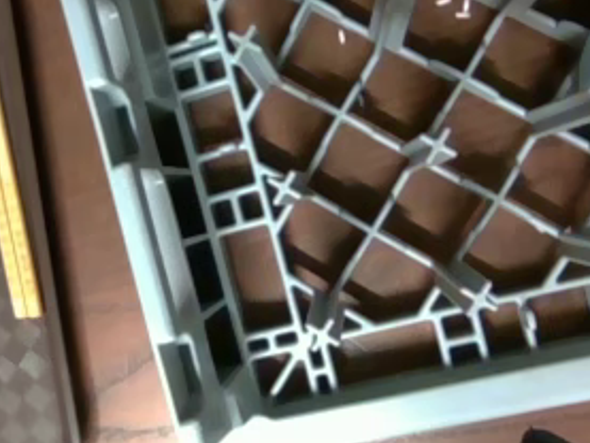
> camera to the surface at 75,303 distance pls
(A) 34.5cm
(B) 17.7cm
A
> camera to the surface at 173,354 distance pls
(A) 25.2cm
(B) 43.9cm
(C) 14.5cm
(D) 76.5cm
A
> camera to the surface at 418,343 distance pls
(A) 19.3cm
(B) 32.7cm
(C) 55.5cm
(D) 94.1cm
B
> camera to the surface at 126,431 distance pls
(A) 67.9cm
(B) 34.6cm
B
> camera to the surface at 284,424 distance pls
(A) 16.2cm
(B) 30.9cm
B
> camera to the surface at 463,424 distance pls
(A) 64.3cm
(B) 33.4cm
B
